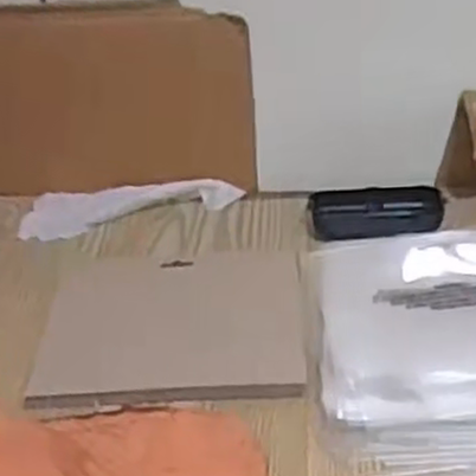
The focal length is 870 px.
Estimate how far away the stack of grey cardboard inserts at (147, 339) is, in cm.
63.9
